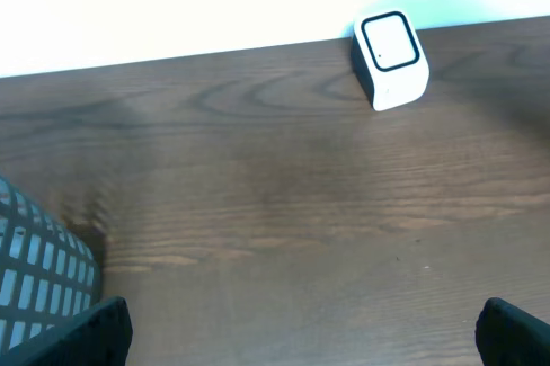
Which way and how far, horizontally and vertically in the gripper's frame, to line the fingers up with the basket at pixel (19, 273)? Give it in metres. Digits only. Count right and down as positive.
-0.224, 0.115
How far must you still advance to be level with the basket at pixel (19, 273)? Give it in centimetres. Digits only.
15.8
